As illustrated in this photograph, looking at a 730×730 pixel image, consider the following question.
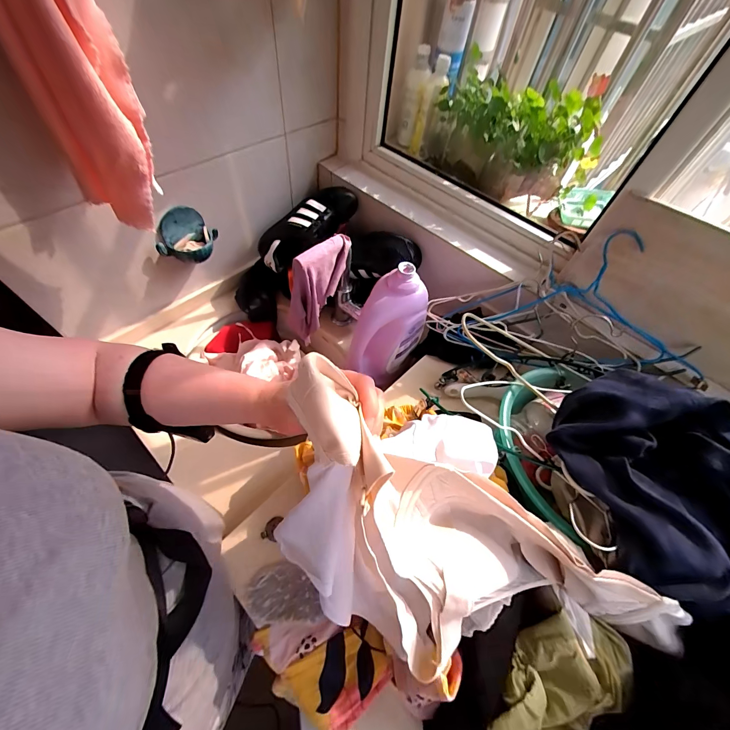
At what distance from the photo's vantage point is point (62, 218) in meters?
0.548

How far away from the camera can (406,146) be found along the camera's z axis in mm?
858

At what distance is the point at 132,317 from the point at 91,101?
45.1 cm

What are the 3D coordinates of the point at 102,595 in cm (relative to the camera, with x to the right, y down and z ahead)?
(-17.2, 15.1, 21.4)

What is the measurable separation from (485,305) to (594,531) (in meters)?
0.441

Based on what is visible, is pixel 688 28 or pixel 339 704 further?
pixel 688 28

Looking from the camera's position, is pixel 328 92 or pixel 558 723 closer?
pixel 558 723

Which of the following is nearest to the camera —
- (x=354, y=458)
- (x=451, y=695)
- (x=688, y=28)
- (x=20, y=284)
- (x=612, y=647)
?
(x=354, y=458)

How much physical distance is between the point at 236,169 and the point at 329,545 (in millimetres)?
758

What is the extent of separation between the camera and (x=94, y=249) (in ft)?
2.038

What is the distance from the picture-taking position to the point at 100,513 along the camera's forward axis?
23.6 centimetres

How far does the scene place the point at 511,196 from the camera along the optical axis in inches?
30.20

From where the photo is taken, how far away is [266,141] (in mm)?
718

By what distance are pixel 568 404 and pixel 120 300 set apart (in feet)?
2.832

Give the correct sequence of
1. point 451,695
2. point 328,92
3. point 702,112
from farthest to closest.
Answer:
point 328,92, point 702,112, point 451,695

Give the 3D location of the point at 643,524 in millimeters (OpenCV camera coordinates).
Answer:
(285, 163, 335)

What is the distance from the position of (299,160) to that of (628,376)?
82.9 cm

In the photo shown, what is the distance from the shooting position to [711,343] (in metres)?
0.526

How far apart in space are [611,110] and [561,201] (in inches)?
24.44

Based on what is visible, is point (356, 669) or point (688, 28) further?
point (688, 28)

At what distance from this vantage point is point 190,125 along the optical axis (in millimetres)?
584

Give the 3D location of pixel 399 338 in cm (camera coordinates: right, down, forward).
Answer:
(6.7, -5.1, 63.4)

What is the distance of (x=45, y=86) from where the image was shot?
1.237 feet
